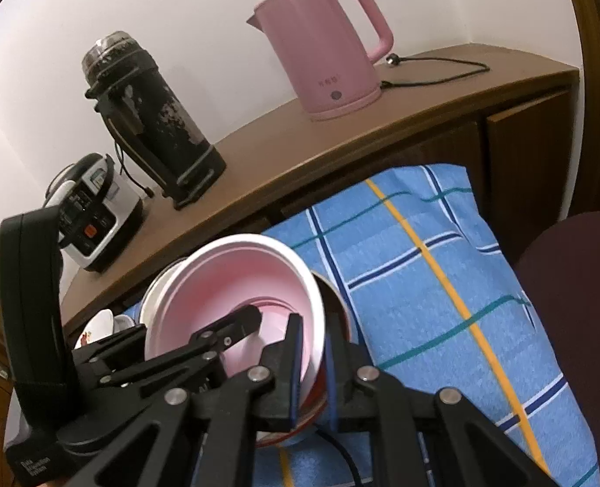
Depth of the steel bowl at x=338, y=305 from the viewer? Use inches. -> 5.8 inches.
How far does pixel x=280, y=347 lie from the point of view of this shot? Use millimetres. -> 96 millimetres.
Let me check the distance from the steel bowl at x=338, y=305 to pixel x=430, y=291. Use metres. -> 0.085 metres.
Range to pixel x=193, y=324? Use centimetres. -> 16.8 centimetres.
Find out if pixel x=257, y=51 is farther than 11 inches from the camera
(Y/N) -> Y.
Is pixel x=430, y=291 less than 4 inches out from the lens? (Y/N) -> N.
